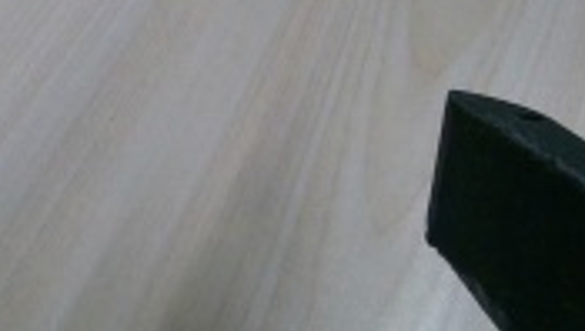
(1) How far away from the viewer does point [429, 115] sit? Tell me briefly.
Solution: Measured from the camera, point [429, 115] is 0.181 m away.
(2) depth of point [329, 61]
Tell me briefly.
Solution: The picture puts point [329, 61] at a depth of 0.181 m.
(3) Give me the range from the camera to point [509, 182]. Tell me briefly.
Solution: Point [509, 182] is at a depth of 0.092 m.
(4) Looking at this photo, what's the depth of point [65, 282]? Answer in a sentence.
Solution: From the viewpoint of this photo, point [65, 282] is 0.141 m away.
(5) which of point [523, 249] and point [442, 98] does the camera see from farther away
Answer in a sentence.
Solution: Checking point [523, 249] against point [442, 98], the farther from the camera turns out to be point [442, 98].
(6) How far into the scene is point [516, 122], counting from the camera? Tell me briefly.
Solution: The camera depth at point [516, 122] is 0.095 m.
